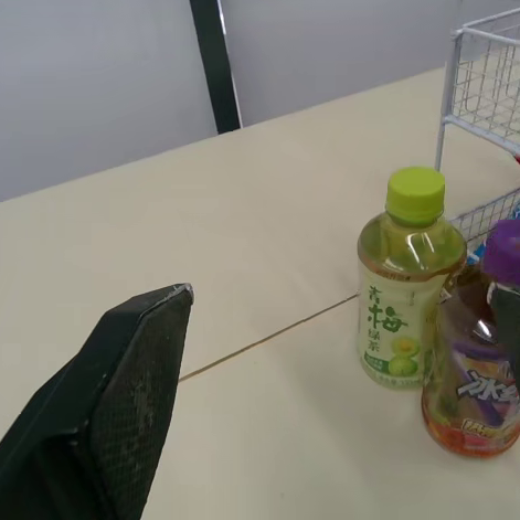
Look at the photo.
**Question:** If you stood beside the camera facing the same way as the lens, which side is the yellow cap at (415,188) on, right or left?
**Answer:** right

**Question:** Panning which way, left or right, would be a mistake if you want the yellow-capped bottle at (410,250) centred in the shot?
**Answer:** left

